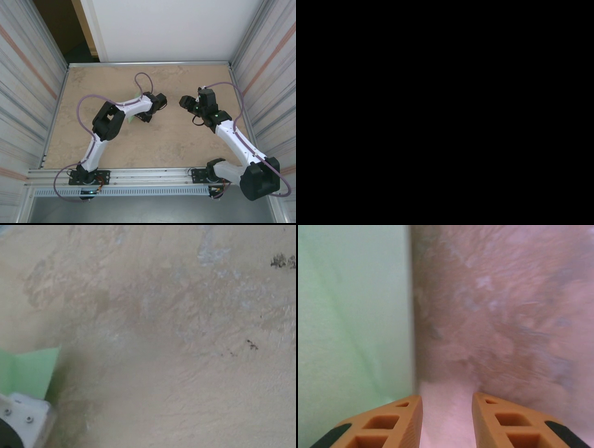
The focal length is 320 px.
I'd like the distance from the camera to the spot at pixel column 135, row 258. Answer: 36.2 centimetres.
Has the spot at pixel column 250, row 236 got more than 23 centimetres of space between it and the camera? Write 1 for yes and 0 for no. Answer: 1
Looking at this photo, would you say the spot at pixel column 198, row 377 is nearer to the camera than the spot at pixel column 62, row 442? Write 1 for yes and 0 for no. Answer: 1
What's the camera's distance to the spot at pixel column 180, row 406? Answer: 28.0 centimetres.
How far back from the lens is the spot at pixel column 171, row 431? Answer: 27.7 centimetres.
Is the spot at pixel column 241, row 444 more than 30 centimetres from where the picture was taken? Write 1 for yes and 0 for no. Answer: 0
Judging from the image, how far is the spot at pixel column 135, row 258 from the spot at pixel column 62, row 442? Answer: 21.8 centimetres.
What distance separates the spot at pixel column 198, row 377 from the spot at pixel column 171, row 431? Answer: 5.3 centimetres.
